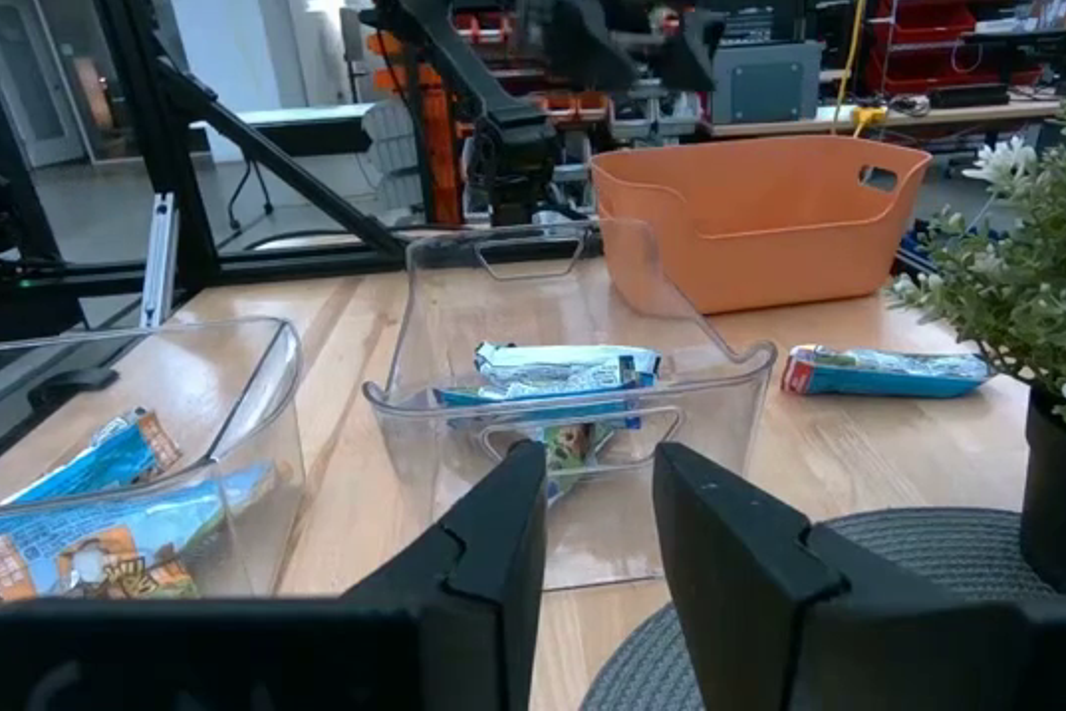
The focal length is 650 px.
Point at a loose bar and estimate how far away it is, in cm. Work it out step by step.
Location: (890, 368)
Opposite edges: (785, 369), (991, 375)
Size in pixels = √((991 − 785)² + (375 − 369)²) = 206 px
Physical size ≈ 12.9 cm
Depth = focal length × physical size ÷ size in pixels = 650 × 12.9 ÷ 206 = 40.7 cm
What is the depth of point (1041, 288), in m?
0.215
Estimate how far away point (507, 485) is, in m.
0.086
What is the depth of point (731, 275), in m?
0.516
